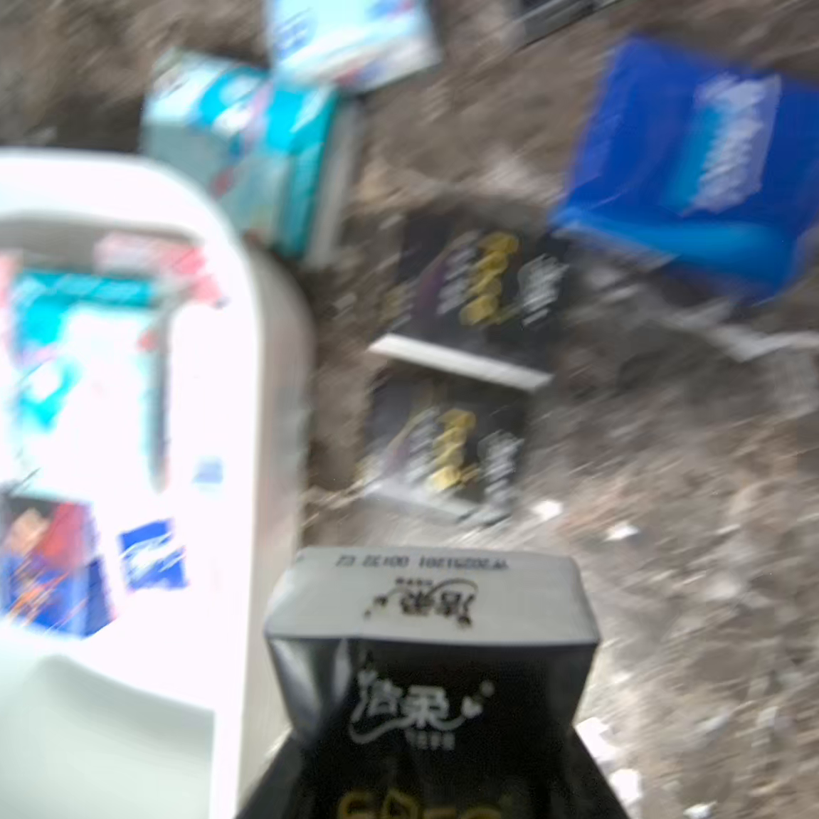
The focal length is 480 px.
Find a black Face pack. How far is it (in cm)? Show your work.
Pixel: (430, 643)
Edges: (285, 700), (579, 700)
Size in pixels = 579 - 285 = 294 px
Physical size ≈ 3.8 cm
Distance from the camera = focal length × physical size / size in pixels = 480 × 3.8 / 294 = 6.2 cm
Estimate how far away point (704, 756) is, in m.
0.190
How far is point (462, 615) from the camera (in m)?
0.061
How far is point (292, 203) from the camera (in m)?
0.171
